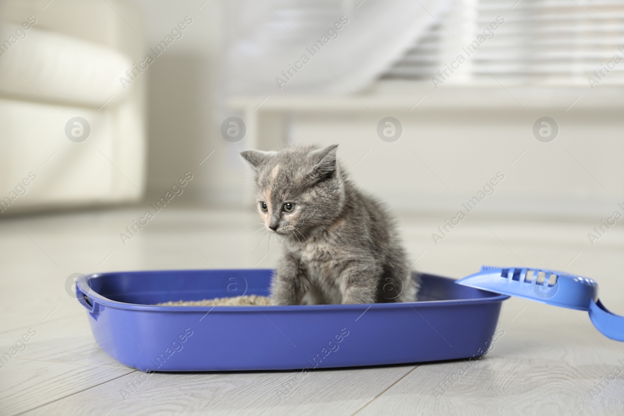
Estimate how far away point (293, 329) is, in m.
1.32
